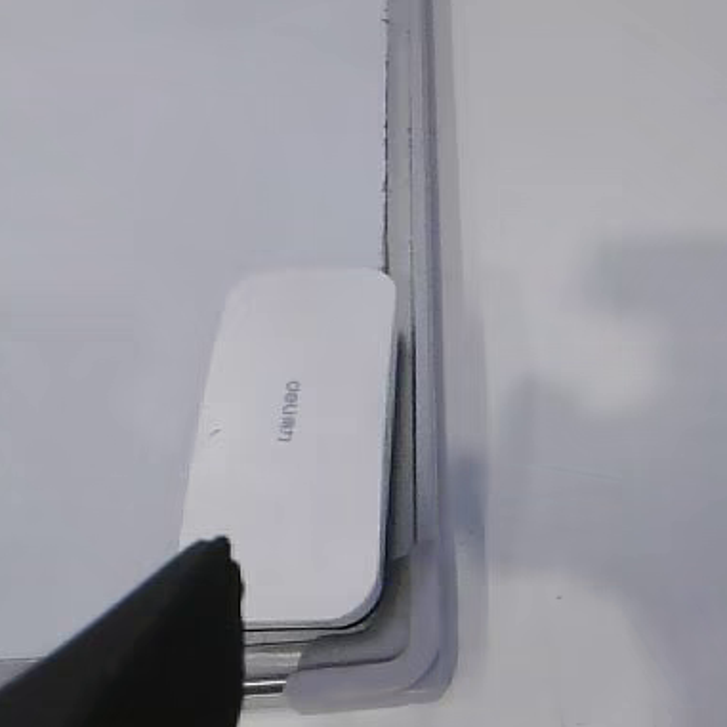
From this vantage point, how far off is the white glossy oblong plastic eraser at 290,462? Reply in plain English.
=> The white glossy oblong plastic eraser at 290,462 sits 297 millimeters from the camera.
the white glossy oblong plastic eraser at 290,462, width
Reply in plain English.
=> To grasp the white glossy oblong plastic eraser at 290,462, the gripper must open about 63 millimeters.
